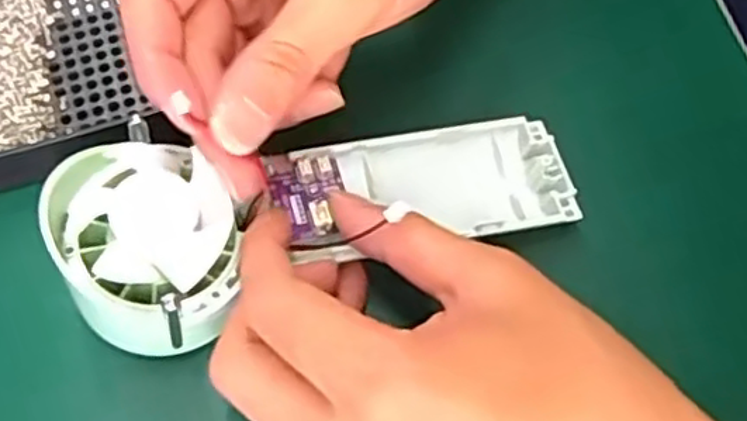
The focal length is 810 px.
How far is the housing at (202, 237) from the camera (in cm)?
27.3
